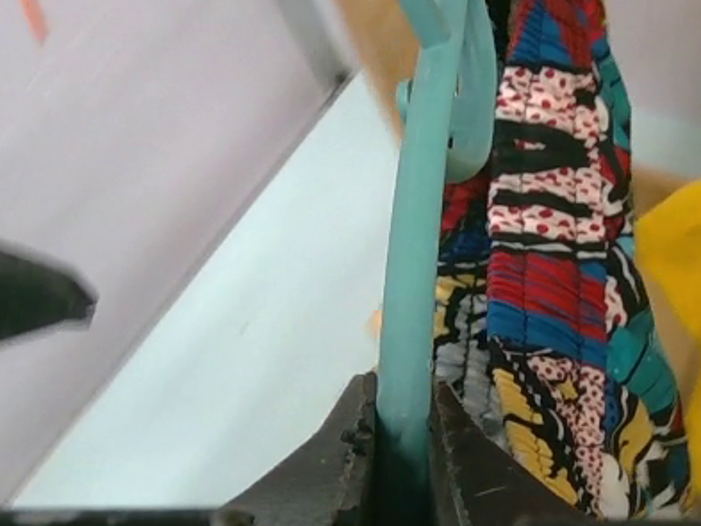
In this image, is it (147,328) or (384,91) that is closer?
(384,91)

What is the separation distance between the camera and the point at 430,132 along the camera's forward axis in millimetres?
141

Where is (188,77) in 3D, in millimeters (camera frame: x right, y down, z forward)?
(-173, -200, 784)

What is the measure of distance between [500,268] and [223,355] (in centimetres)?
54.6

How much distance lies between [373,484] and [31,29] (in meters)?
0.664

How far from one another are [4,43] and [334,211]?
0.337 meters

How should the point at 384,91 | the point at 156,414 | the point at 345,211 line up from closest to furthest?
the point at 384,91 → the point at 156,414 → the point at 345,211

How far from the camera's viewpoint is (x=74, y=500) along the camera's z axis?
0.668m

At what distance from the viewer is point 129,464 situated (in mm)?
668

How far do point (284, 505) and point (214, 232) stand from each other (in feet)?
2.659

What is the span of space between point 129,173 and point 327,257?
0.753 feet

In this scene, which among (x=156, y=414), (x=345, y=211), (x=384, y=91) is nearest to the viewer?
(x=384, y=91)

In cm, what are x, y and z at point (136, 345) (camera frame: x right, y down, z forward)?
(-23.1, 8.9, 77.5)

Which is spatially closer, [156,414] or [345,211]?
[156,414]

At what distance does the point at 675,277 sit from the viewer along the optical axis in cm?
55.4

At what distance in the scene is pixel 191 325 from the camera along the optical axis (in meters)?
0.749

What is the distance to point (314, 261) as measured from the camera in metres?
0.738

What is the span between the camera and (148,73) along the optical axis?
0.749 metres

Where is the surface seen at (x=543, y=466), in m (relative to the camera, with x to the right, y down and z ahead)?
(0.050, 0.053, 0.177)

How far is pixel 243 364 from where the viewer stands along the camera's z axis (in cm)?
69.0

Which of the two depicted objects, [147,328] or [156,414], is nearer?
[156,414]

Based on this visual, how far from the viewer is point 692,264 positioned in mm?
548
